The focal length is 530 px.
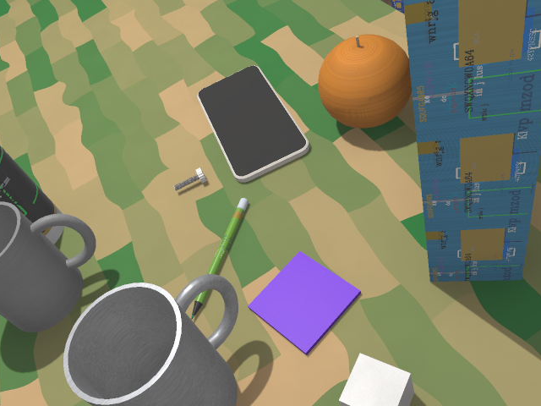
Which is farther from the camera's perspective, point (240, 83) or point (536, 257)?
point (240, 83)

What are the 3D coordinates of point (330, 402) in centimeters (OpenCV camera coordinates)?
(4.0, 13.2, 35.7)

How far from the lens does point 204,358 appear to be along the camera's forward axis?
329 mm

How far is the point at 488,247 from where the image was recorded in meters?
0.350

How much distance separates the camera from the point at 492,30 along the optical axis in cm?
22.8

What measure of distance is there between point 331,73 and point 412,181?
0.115 meters

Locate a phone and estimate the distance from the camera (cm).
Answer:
(251, 123), 54.3 cm

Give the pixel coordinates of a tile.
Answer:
(303,301)

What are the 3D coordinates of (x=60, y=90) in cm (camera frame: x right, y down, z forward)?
(-28.2, -15.2, 70.6)

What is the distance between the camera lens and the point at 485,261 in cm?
36.3

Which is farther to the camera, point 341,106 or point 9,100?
point 9,100

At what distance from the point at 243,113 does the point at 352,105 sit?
13.7 cm

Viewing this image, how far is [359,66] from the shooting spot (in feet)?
1.475

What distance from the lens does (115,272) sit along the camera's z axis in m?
0.479

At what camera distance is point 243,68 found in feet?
1.988

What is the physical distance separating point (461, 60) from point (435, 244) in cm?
14.7

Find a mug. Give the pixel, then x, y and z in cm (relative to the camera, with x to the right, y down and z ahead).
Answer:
(144, 342), at (-9.0, 10.0, 37.8)

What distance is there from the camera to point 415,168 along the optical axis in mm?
461

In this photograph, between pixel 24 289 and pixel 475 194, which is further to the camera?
pixel 24 289
